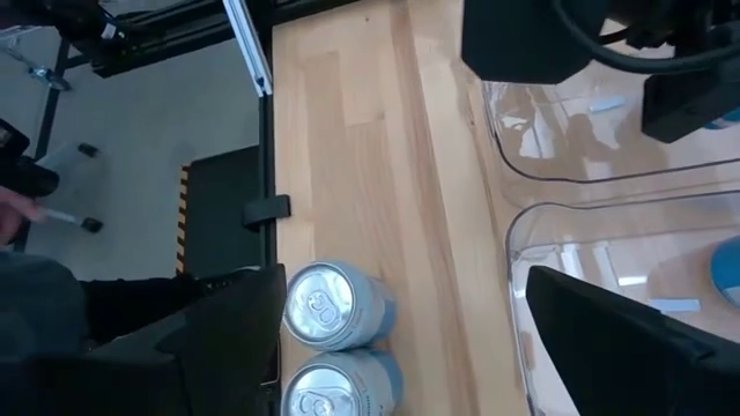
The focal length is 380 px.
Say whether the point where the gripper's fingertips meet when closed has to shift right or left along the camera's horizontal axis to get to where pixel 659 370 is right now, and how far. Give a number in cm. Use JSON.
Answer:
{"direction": "right", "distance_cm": 3.8}

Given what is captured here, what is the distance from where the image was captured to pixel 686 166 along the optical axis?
33.2 cm

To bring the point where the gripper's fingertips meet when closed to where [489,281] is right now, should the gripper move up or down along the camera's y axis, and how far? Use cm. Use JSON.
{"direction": "down", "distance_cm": 4.7}

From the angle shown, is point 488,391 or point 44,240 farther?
point 44,240

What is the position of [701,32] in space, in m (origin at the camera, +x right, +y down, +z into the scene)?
(0.166, -0.090, 0.187)

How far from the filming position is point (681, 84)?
0.183 m

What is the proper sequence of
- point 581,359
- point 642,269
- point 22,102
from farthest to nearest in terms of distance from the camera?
point 22,102
point 642,269
point 581,359

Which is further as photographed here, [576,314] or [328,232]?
[328,232]

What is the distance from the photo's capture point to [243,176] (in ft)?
4.840

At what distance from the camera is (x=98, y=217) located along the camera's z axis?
1.642 meters

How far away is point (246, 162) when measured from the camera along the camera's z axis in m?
1.494

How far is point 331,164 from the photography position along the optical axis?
0.424 meters

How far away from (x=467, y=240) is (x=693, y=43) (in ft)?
0.719

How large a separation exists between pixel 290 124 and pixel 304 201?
0.104 meters

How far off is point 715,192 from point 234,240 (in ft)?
4.452

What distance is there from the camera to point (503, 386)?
1.044 ft

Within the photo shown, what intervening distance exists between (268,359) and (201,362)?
1.32 inches

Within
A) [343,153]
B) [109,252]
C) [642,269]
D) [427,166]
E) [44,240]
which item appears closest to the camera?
[642,269]

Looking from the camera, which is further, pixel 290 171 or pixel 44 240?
pixel 44 240

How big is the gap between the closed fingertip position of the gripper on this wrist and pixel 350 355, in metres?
0.177

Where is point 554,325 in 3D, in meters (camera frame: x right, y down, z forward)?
(0.045, 0.028, 0.092)

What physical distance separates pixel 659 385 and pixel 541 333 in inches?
1.40

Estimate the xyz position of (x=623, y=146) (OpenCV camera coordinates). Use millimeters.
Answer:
(238, -61, 351)

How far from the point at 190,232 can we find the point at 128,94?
0.904m

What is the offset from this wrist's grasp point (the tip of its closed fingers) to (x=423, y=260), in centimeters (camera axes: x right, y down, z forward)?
(4.0, 3.0, 25.8)

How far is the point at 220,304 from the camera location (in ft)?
0.249

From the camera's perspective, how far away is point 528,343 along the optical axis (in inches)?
12.72
